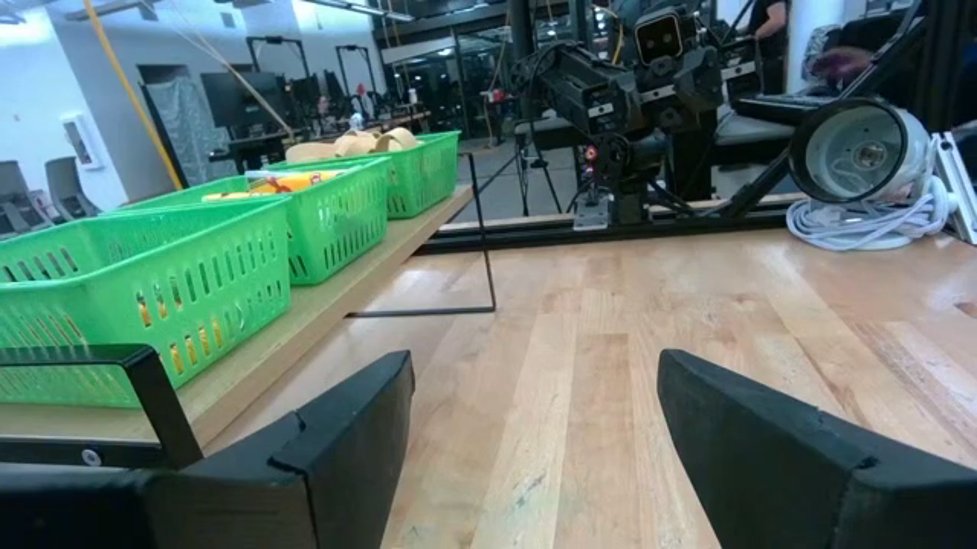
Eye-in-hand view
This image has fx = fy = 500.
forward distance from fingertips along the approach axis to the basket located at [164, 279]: 6.5 cm
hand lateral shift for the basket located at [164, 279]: Left by 12.6 cm
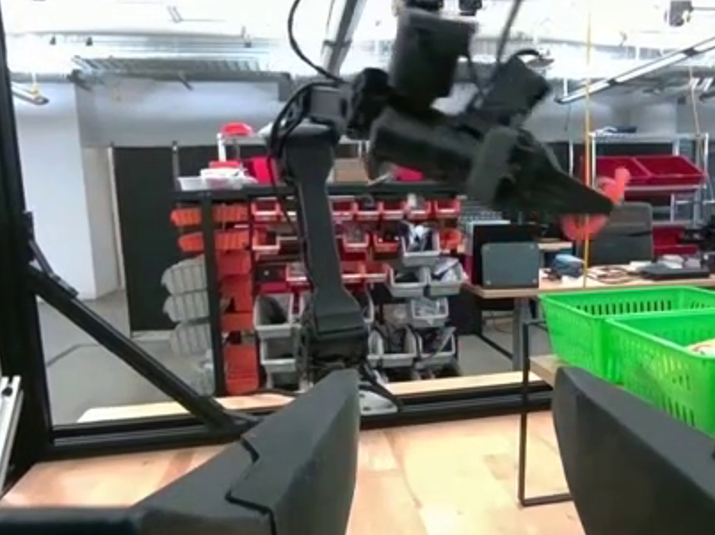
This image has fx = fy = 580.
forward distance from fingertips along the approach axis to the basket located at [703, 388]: 18.4 cm
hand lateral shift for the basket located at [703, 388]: Right by 15.7 cm
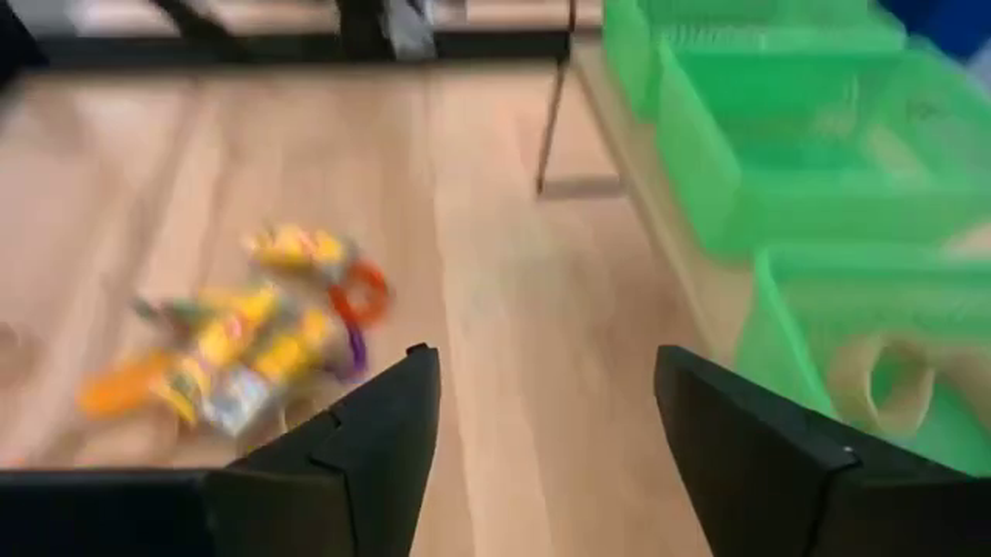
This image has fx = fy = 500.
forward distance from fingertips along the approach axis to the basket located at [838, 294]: 7.8 cm
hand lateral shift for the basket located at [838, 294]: Right by 11.7 cm
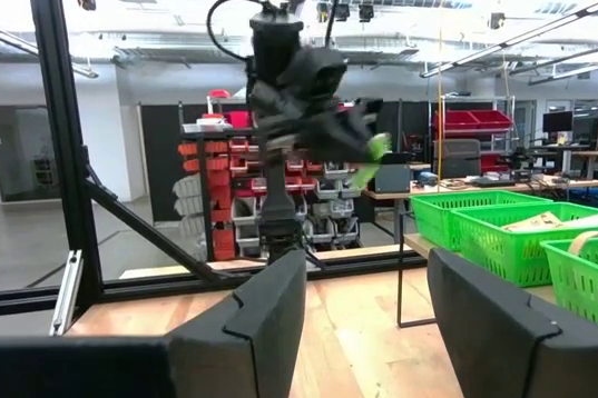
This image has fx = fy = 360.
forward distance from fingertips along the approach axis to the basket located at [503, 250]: 19.6 cm
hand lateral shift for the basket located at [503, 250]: Right by 14.6 cm
